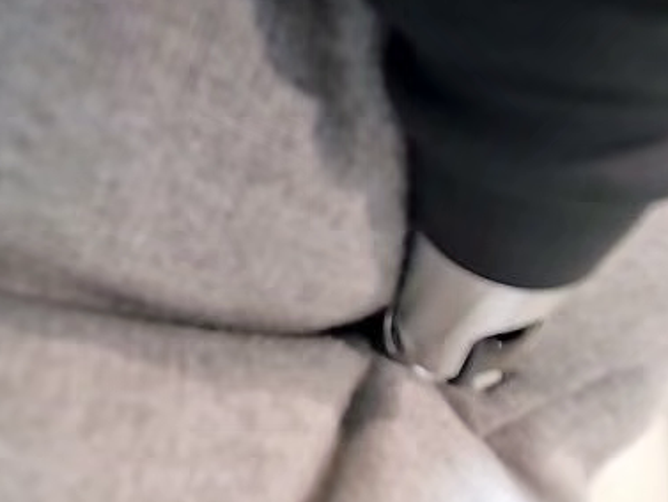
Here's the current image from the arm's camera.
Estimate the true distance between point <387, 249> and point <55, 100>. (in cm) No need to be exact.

about 5 centimetres

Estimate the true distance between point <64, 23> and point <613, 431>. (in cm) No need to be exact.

about 10 centimetres

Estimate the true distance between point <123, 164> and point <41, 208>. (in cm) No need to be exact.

about 1 centimetre

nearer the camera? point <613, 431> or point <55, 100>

point <55, 100>

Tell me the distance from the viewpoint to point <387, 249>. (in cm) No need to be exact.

about 7 centimetres

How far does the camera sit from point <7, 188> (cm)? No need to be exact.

about 6 centimetres

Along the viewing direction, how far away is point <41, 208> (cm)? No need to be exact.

about 6 centimetres

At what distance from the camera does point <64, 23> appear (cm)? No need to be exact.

about 6 centimetres

